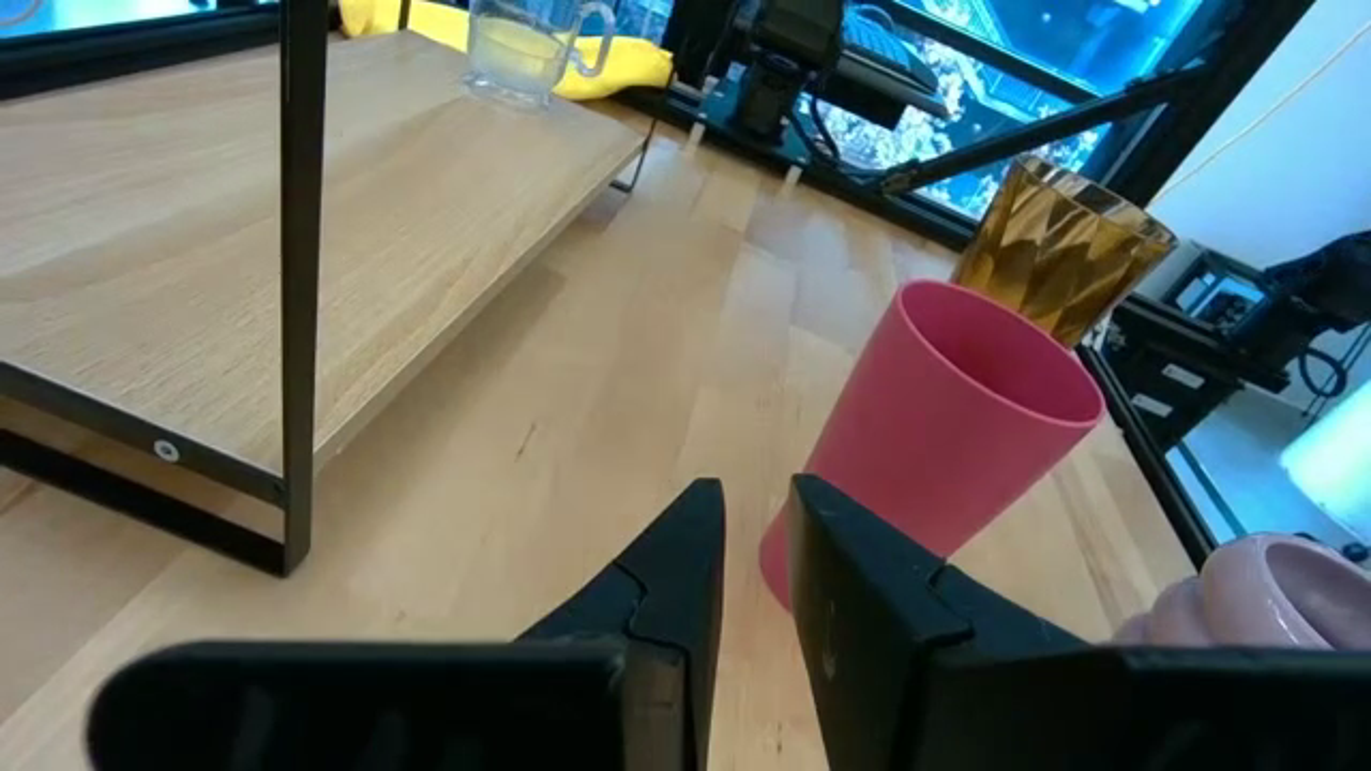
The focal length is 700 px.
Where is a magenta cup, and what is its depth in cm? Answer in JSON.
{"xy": [941, 448], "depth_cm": 21.6}
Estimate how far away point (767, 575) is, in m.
0.30
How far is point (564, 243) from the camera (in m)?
0.46
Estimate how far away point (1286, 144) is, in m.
2.79
